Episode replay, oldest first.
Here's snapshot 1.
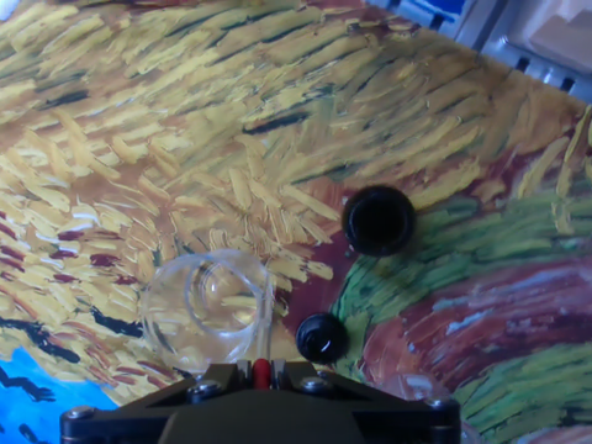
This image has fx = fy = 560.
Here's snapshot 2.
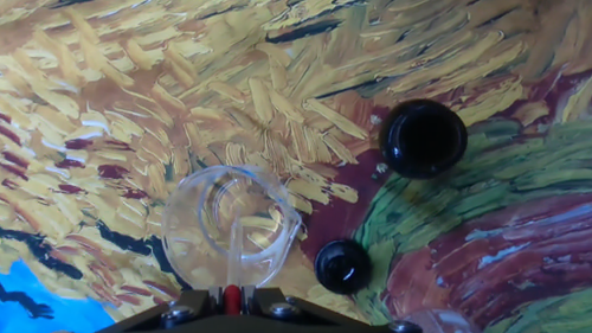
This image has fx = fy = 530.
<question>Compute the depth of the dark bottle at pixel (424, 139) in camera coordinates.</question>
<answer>0.337 meters</answer>
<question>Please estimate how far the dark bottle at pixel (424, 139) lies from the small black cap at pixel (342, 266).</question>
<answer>0.134 meters</answer>
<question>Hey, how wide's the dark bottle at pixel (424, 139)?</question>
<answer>0.055 meters</answer>
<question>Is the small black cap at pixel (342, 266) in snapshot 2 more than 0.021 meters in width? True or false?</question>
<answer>True</answer>
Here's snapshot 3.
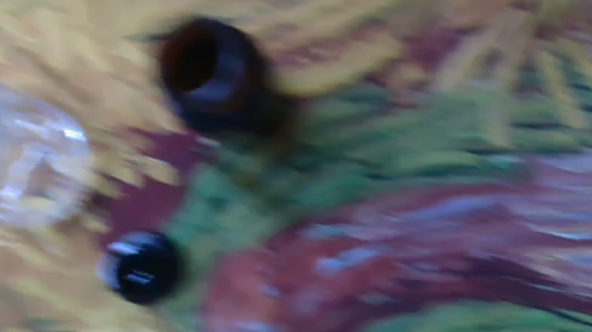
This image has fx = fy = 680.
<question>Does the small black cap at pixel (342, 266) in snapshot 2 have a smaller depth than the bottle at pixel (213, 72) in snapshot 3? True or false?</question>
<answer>False</answer>
